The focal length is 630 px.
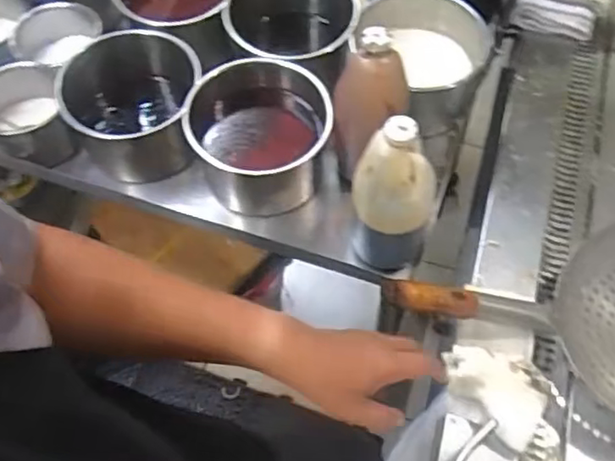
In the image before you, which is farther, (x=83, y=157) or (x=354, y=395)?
(x=83, y=157)

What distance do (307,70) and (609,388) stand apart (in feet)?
1.690

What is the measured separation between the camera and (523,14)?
945 mm

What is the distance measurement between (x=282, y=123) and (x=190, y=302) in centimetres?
40.6

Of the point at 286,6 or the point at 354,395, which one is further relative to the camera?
the point at 286,6

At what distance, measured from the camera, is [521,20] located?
0.952 meters

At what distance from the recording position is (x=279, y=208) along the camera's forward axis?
822 millimetres

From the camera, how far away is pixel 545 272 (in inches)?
33.11

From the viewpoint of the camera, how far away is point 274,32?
0.968m

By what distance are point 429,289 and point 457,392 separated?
0.381 ft

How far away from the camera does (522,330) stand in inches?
28.53

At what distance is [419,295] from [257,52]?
375 mm

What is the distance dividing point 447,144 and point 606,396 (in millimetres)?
377

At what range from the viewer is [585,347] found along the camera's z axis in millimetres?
741

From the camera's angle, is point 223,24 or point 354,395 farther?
point 223,24

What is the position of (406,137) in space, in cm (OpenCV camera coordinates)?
(9.5, -8.9, 60.7)

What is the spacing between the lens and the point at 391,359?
0.552 m

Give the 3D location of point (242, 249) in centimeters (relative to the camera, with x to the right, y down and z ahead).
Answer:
(-11.4, 3.3, 110.9)

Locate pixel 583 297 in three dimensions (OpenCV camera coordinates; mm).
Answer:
(337, 82, 772)

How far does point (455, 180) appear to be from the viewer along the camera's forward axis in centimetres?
174.3

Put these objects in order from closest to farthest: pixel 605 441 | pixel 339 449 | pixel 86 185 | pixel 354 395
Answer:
pixel 354 395
pixel 605 441
pixel 86 185
pixel 339 449

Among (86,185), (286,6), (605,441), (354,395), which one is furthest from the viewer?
(286,6)

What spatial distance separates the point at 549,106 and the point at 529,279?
0.897 ft
